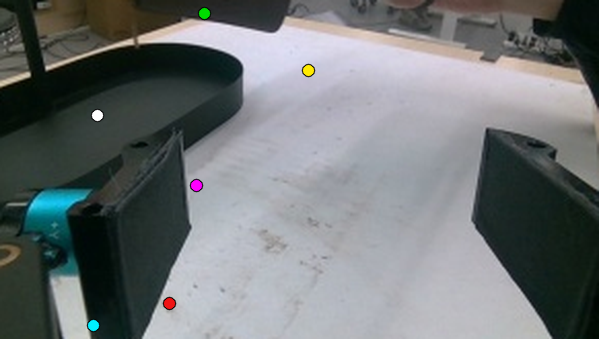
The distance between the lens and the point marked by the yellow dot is 50.2 cm.
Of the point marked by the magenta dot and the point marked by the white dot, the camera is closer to the point marked by the magenta dot.
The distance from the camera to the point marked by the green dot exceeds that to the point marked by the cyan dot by 19.1 cm.
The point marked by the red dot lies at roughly 22.2 cm from the camera.
